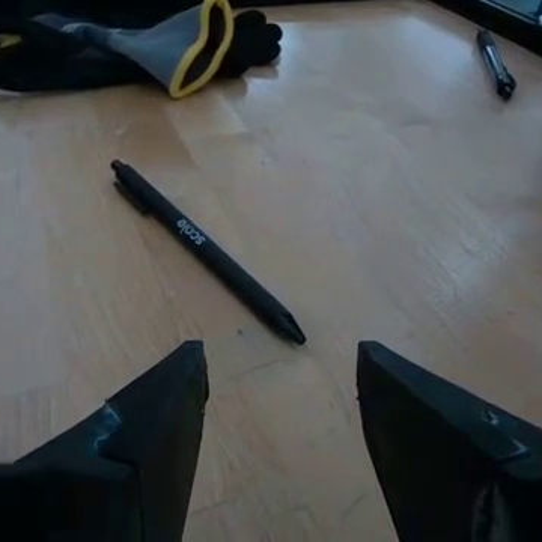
- the black pen horizontal side vs hand: Left
- the black pen along-axis offset from the jaw tips: 4 inches
